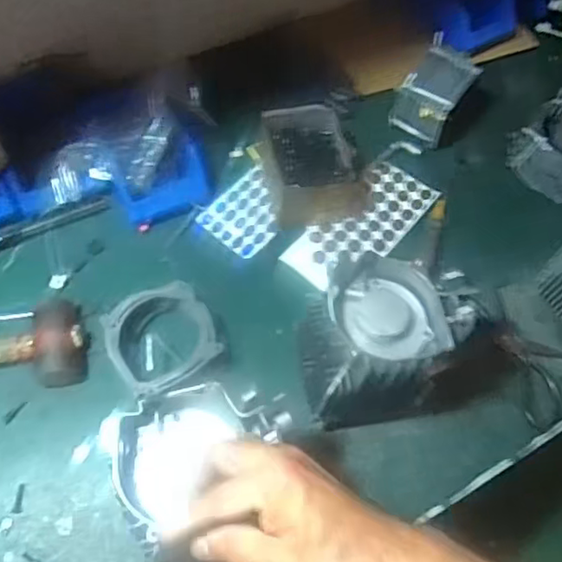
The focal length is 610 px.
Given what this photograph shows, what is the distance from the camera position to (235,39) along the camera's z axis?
3.302 ft

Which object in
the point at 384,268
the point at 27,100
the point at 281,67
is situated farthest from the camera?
the point at 281,67

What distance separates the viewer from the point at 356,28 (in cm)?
102.1

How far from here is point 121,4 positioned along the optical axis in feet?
2.753

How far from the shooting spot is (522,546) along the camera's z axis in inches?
55.56

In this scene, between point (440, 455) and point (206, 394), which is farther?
point (440, 455)

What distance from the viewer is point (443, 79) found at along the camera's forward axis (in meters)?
0.876

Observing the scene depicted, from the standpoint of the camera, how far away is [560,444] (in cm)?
148.1

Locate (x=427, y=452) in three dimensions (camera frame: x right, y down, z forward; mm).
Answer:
(180, 211, 758)

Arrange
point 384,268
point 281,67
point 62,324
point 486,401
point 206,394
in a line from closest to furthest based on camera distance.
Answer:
point 206,394 → point 384,268 → point 62,324 → point 486,401 → point 281,67

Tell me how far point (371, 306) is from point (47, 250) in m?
0.455

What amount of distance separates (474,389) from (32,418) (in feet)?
1.790

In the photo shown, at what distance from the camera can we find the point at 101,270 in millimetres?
816

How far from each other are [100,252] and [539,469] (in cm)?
117.5

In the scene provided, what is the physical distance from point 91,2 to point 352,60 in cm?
40.7

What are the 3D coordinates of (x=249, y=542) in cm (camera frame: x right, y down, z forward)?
(-1.8, 15.5, 36.7)

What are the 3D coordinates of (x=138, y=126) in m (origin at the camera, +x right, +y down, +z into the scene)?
(-0.184, -0.199, 0.794)

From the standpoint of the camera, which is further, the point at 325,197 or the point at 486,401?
the point at 325,197

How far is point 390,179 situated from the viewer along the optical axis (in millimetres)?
928

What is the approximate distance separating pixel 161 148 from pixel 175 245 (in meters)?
0.131

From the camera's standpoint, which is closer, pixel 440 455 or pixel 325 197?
pixel 440 455

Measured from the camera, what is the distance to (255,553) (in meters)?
0.362

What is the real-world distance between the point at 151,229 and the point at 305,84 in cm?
39.4
